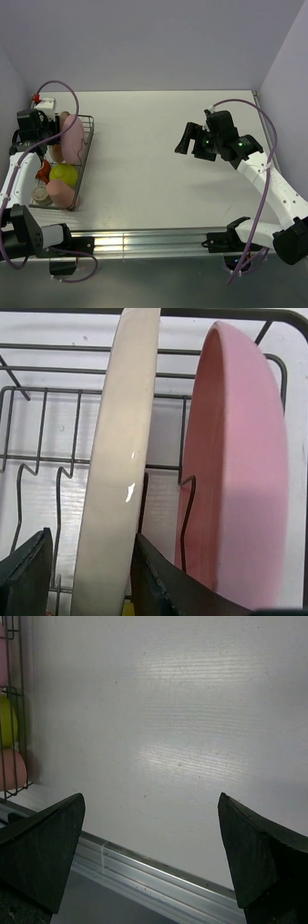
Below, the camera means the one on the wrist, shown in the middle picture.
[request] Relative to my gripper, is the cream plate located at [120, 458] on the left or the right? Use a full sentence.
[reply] Relative to my fingers, the cream plate located at [120, 458] is on my right.
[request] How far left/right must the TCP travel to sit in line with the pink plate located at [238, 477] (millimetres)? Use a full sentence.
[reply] The left/right gap between the gripper fingers and the pink plate located at [238, 477] measures 46 millimetres to the right.
